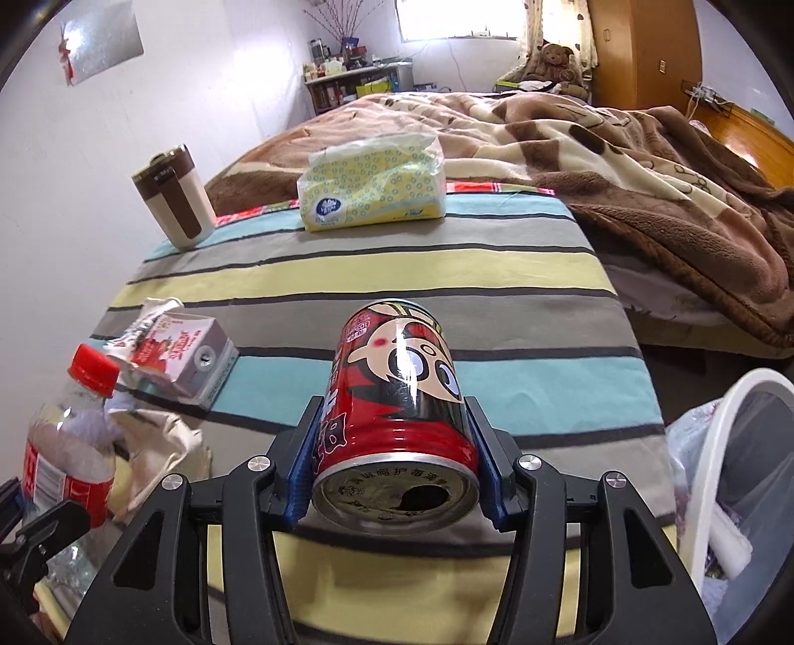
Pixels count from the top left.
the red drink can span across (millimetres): 44
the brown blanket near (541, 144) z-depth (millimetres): 426
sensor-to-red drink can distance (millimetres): 68
